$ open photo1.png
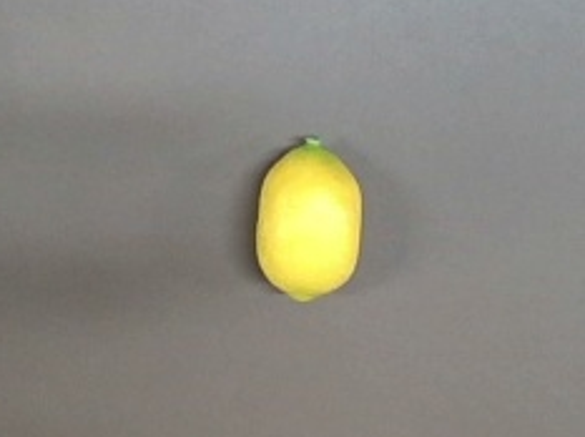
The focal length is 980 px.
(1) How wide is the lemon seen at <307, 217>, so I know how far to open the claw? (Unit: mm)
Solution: 57
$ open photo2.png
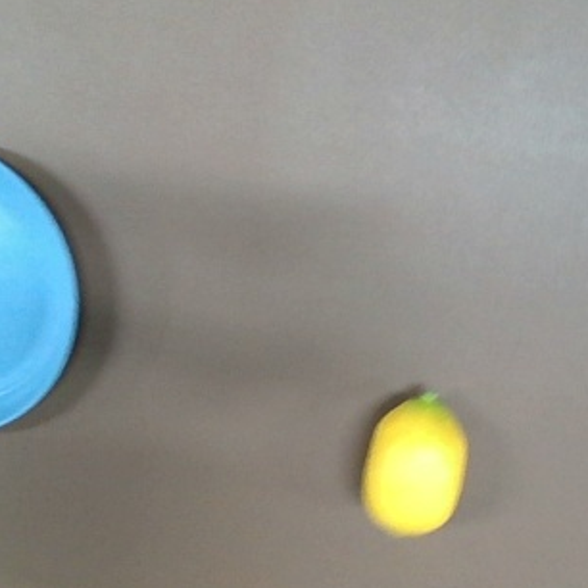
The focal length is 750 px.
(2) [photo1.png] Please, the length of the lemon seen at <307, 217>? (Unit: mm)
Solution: 90
